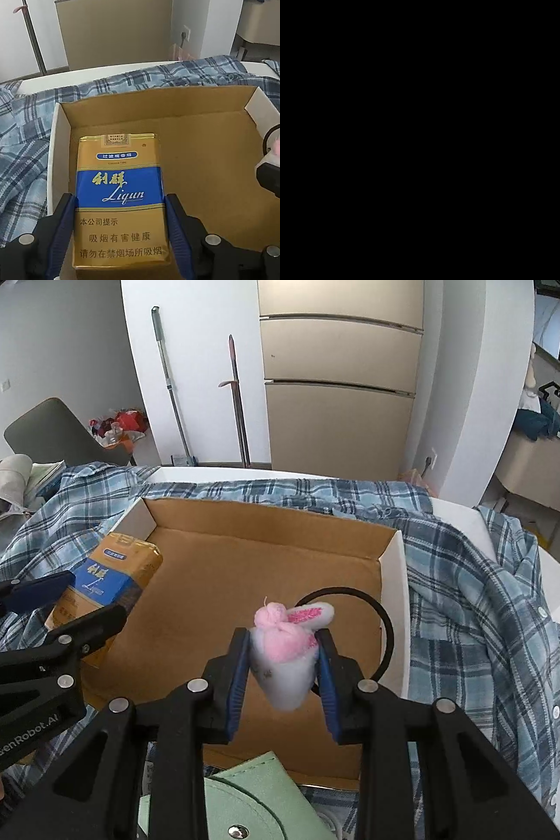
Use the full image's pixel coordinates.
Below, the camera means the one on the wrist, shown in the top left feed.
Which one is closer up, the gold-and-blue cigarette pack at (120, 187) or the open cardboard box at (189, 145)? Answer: The gold-and-blue cigarette pack
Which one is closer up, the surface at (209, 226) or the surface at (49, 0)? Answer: The surface at (209, 226)
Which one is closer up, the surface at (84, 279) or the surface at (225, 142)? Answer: The surface at (84, 279)
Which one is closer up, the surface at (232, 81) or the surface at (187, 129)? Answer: The surface at (187, 129)
